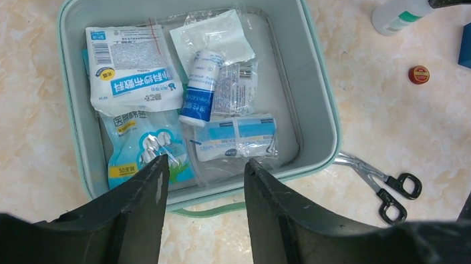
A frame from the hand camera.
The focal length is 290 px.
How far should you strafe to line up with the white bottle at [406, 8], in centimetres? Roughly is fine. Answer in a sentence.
For the fingers to line up with the white bottle at [406, 8], the hand should shift 25 centimetres to the right.
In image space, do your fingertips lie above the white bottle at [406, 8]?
No.
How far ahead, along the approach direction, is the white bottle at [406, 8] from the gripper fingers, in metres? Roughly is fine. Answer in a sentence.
Measured along the approach axis, the fingertips are short of the white bottle at [406, 8] by 0.26 metres.
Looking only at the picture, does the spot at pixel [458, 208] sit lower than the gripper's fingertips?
Yes.
